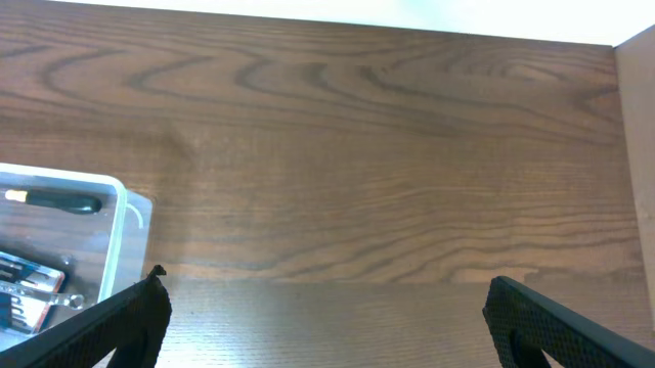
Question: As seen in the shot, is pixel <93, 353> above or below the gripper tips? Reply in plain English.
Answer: In the shot, pixel <93, 353> is below the gripper tips.

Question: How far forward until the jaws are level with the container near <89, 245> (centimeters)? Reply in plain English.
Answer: The container near <89, 245>: 24.5 cm.

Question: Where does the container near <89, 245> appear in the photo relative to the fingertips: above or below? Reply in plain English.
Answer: In the photo, the container near <89, 245> is above the fingertips.

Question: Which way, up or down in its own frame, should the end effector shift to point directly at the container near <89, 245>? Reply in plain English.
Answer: It's down in the gripper's frame.

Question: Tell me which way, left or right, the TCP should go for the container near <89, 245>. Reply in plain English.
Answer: Confirmed: left.

